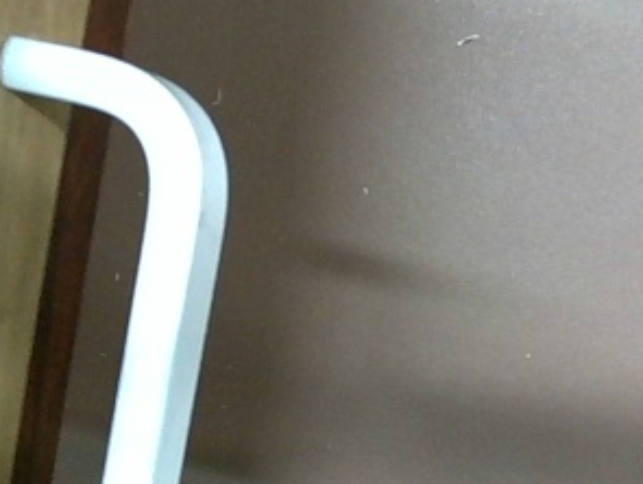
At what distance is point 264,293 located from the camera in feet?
0.902

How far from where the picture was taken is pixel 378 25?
0.262 metres

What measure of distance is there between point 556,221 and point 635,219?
0.92 inches

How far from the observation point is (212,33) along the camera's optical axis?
275 millimetres

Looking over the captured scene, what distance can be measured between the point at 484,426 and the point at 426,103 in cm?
10.2

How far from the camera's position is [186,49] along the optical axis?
0.278 m

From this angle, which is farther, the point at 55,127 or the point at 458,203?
the point at 458,203

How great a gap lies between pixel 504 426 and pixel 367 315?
0.055 meters

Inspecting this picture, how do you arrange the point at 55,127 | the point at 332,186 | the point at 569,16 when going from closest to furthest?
the point at 55,127, the point at 569,16, the point at 332,186

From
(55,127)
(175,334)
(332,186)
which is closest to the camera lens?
(175,334)

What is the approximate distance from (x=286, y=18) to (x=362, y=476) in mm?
147

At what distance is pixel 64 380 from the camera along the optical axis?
0.157 meters

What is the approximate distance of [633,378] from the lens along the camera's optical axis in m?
0.246

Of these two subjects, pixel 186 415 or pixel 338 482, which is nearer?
pixel 186 415

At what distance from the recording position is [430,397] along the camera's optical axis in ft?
0.861

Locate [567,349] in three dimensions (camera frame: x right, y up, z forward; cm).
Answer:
(7.5, -3.3, 25.1)

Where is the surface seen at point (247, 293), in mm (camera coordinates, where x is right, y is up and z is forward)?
(-23, -17, 276)

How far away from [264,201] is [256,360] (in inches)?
2.02

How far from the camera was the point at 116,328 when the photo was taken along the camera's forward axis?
0.288 metres

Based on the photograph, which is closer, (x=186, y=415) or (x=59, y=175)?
(x=186, y=415)

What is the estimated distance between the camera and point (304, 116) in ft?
0.882

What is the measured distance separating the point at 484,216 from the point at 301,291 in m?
0.063

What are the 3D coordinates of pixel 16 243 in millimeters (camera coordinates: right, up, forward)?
(-47, 0, 138)
